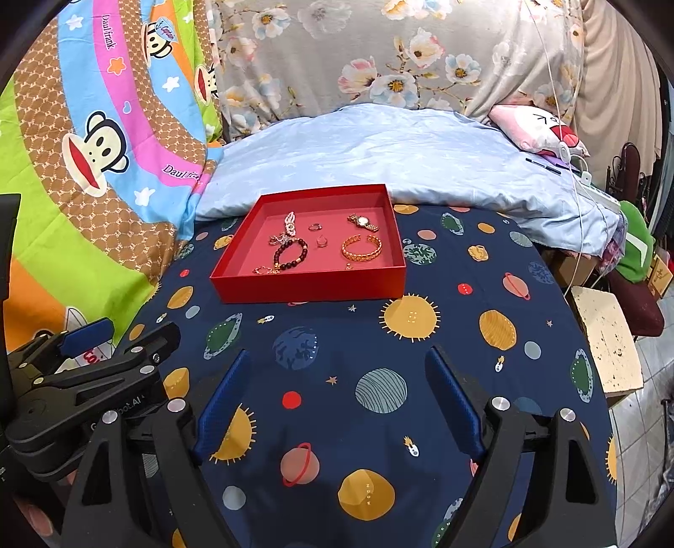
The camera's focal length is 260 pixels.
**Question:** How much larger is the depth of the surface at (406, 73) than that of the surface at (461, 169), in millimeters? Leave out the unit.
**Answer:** 303

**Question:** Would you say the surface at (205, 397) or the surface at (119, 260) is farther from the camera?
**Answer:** surface at (119, 260)

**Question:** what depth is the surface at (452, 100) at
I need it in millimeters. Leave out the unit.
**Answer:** 902

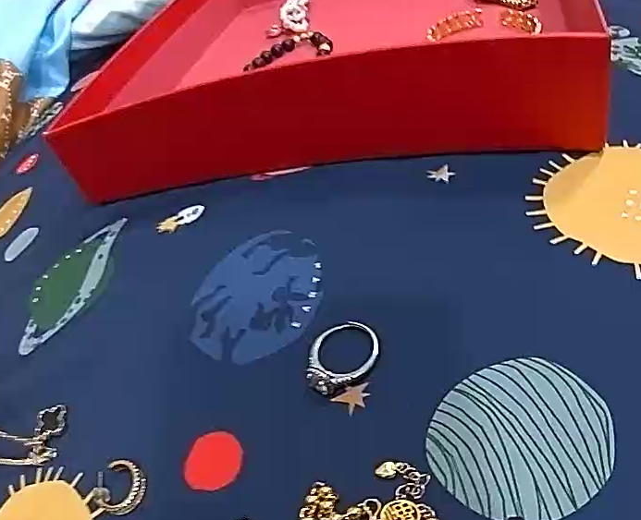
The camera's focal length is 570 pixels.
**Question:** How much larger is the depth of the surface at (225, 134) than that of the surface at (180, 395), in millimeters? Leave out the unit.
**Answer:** 53

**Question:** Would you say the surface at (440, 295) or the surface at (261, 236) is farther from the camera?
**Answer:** surface at (261, 236)

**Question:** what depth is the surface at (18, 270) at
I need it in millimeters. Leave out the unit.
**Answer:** 274

